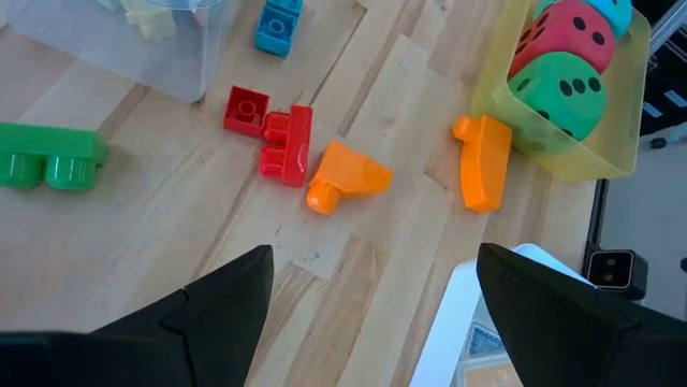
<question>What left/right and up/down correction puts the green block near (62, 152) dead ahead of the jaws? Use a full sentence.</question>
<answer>You point straight at the green block near (62, 152) after moving 20.0 centimeters to the left and 0.5 centimeters up.</answer>
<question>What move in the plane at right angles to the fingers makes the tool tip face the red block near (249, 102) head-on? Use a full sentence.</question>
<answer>Aiming the tool tip at the red block near (249, 102) without moving forward requires 9.2 centimeters to the left and 3.0 centimeters up.</answer>
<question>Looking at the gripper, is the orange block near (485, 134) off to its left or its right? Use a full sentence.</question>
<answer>In this image, the orange block near (485, 134) sits on the gripper's right.</answer>
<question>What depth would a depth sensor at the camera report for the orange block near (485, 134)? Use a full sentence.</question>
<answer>The estimated depth of the orange block near (485, 134) from the camera is 35.9 centimeters.</answer>
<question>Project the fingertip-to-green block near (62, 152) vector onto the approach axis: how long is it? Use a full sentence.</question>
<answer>Moving straight along its axis, the tool tip reaches the level of the green block near (62, 152) after 12.9 centimeters.</answer>
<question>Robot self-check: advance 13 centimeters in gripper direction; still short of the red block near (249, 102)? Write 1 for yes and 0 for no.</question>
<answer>1</answer>
